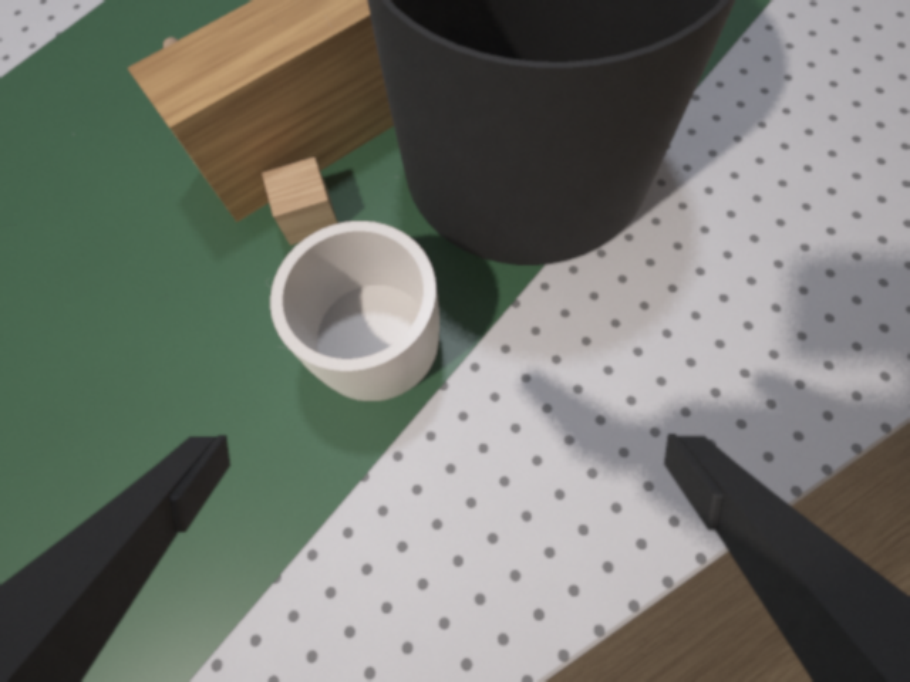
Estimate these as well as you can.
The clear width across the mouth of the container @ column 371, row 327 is 5.8 centimeters.
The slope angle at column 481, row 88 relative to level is 90 deg.
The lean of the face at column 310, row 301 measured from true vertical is 3 deg.
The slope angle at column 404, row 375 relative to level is 87 deg.
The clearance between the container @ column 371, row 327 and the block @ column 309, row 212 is 3.4 centimeters.
